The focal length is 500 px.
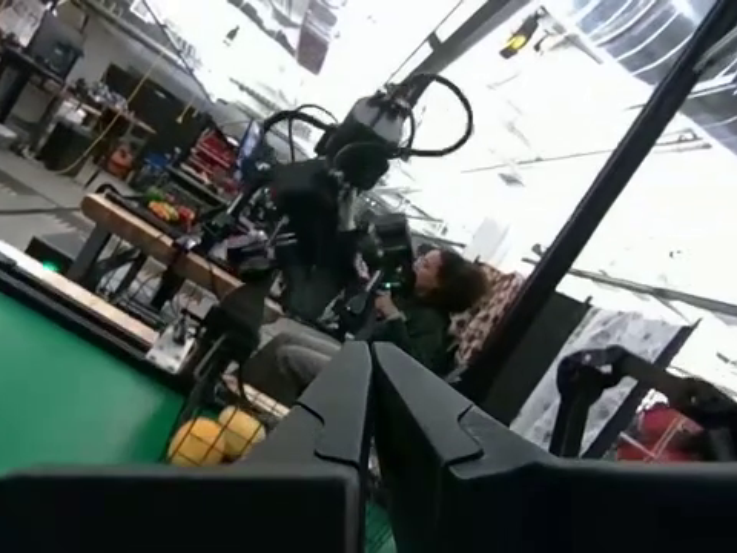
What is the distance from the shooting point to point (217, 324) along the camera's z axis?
2.282 feet

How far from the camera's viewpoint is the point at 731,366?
381.9 cm

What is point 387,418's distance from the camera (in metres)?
0.087

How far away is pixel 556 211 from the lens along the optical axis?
4.540 m

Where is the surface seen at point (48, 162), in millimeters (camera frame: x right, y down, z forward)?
(-2990, -1070, 4396)

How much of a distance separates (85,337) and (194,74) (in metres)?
4.477

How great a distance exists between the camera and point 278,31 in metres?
4.456

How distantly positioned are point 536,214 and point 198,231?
134.74 inches

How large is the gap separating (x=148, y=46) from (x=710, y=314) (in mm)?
5274

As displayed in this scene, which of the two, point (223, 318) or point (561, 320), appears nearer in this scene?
point (223, 318)

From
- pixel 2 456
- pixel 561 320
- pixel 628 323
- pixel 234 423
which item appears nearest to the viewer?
pixel 2 456

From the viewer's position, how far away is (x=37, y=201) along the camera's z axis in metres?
3.915

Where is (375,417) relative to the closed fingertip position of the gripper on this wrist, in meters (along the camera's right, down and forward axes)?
(0.000, 0.006, -0.018)

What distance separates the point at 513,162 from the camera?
450.4 cm

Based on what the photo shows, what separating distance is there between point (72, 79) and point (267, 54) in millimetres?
1810

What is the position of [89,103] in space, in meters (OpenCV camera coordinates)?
(-2.575, -1.597, 4.386)

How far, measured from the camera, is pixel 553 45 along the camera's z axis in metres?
3.313

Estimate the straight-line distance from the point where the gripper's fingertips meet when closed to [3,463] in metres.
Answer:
0.440

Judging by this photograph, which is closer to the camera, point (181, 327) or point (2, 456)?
point (2, 456)

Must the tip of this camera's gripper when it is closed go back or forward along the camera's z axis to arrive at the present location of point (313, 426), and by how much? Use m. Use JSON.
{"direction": "back", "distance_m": 0.042}

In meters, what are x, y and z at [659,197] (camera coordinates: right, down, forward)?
(2.065, -0.563, 3.706)

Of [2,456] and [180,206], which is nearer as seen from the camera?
[2,456]

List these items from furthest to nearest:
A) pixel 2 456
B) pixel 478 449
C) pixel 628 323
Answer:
1. pixel 628 323
2. pixel 2 456
3. pixel 478 449

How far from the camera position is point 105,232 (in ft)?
5.379

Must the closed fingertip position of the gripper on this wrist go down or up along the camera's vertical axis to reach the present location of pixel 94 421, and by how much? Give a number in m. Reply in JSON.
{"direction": "down", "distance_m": 0.139}

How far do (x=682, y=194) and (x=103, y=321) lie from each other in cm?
389.1

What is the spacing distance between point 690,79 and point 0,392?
981 millimetres
